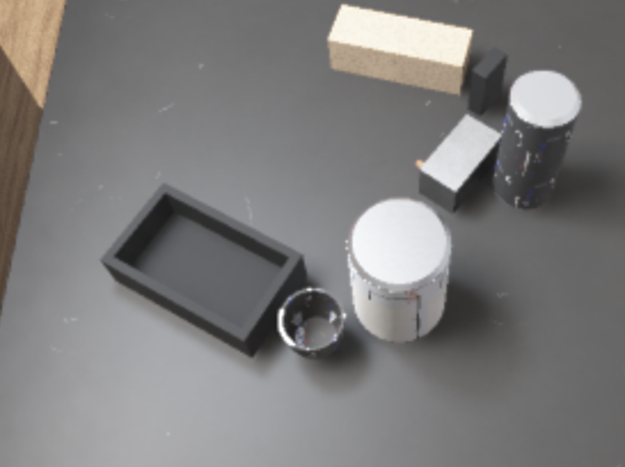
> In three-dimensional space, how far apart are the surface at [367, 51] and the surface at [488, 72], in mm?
119 millimeters.
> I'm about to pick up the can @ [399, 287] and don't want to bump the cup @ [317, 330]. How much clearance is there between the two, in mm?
12 millimeters.
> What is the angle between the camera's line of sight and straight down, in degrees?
28 deg.
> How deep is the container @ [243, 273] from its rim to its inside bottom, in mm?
33 millimeters.
